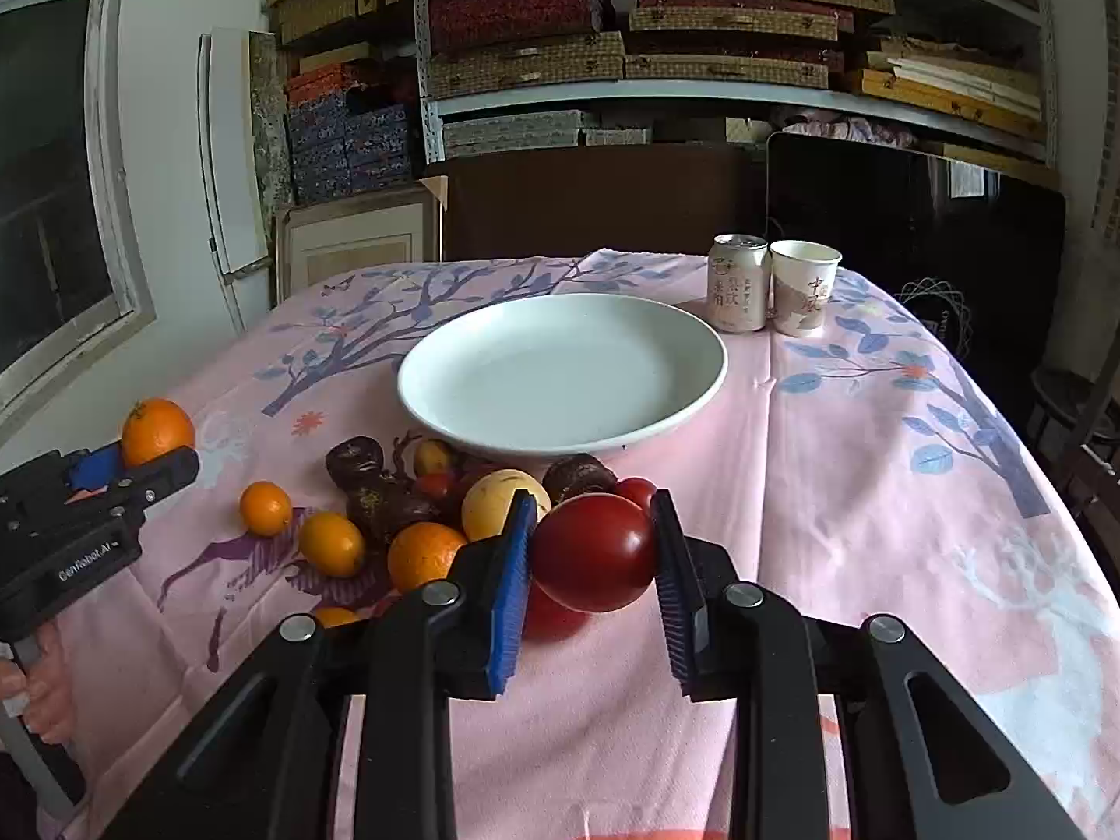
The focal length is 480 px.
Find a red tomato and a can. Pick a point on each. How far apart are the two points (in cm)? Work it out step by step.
Red tomato: pixel (549, 623), depth ≈ 18.5 cm
Can: pixel (739, 265), depth ≈ 42.9 cm
Difference across the image ≈ 26.4 cm
Depth difference = 42.9 − 18.5 = 24.4 cm
Distance = √(difference across the image² + depth difference²) = √(26.4² + 24.4²) = 35.9 cm
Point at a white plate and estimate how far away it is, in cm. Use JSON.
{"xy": [549, 374], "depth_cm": 40.1}
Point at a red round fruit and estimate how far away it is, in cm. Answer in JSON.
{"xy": [592, 550], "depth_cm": 9.7}
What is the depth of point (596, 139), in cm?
117.1
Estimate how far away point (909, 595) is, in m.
0.19
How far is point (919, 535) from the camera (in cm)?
21.9
